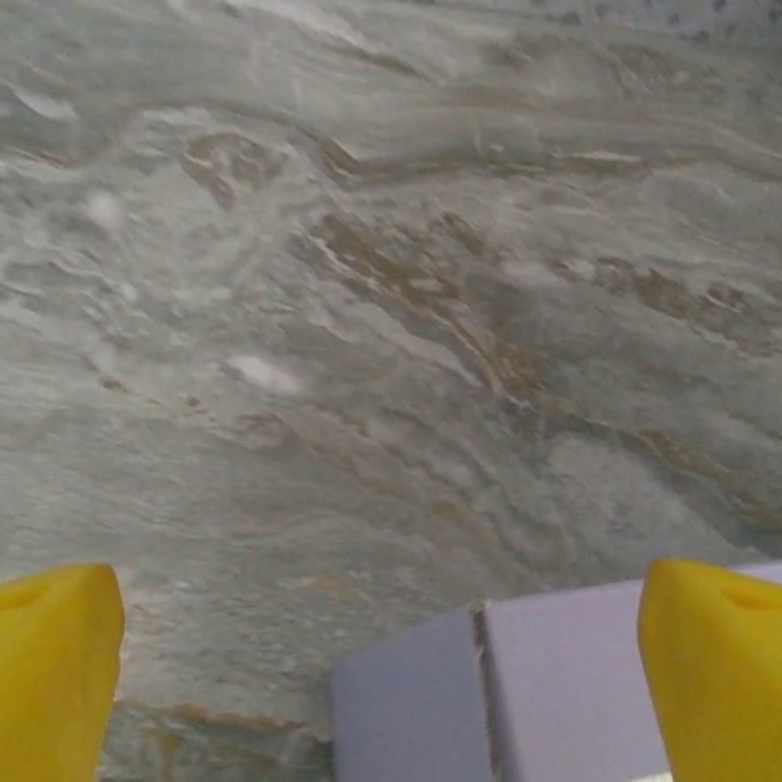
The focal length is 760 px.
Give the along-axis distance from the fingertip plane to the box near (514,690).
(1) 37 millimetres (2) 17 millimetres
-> (1)
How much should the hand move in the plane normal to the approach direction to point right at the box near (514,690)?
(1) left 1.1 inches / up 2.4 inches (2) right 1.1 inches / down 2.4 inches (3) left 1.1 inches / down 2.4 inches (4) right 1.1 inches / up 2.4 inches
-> (2)
